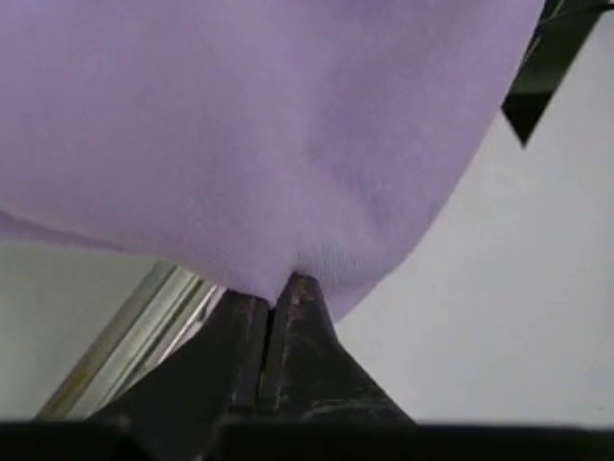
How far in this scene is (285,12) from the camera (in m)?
0.213

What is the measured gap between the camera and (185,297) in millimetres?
370

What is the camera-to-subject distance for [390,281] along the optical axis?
1.458 ft

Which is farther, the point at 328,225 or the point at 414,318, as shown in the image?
the point at 414,318

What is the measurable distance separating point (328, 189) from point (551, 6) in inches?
15.94

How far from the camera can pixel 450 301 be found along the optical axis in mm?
477

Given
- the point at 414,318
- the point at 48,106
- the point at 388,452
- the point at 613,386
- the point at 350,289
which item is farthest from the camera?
the point at 613,386

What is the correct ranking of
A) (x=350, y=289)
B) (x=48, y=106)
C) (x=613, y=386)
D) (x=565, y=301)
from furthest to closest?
1. (x=613, y=386)
2. (x=565, y=301)
3. (x=48, y=106)
4. (x=350, y=289)

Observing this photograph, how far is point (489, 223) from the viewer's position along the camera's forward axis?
19.39 inches

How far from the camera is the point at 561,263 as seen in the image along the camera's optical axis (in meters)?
0.544

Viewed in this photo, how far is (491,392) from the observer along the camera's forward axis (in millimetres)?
511

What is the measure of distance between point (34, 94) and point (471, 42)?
14.5 cm

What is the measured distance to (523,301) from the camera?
0.522 meters

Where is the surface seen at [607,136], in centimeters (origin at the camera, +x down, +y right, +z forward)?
(-6.9, 21.8, 56.4)

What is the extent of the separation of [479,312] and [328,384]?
41.9 centimetres

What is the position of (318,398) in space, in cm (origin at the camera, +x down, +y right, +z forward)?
(1.9, 0.1, 8.7)

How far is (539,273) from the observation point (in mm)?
530

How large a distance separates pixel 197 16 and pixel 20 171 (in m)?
0.071

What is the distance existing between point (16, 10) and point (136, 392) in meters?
0.220

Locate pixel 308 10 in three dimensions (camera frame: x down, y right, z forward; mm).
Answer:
(-59, 1, 209)

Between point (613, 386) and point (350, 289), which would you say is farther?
point (613, 386)

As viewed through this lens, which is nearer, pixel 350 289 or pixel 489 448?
pixel 489 448

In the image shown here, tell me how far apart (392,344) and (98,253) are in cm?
18.7
